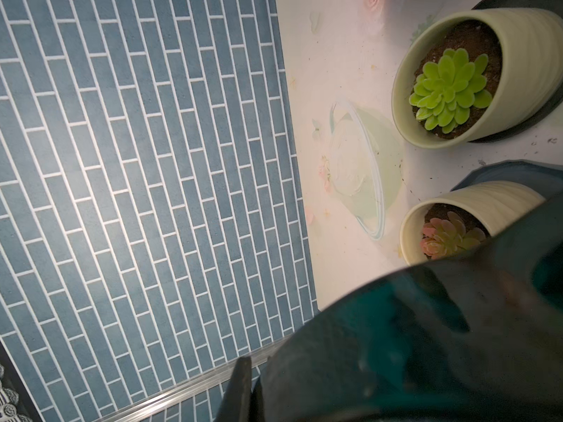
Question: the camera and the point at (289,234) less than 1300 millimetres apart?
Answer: Yes

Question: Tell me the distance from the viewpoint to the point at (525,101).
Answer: 22 centimetres

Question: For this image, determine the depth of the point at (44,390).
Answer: 50 centimetres

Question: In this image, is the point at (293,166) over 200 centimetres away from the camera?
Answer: No

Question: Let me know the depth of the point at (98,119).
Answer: 51 centimetres

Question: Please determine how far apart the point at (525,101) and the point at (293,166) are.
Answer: 53 centimetres

